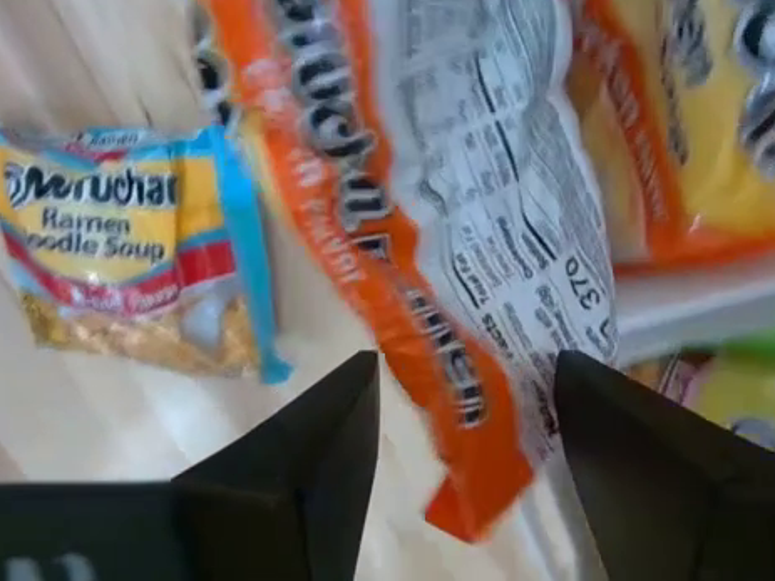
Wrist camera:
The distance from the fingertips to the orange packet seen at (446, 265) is 2.4 centimeters.
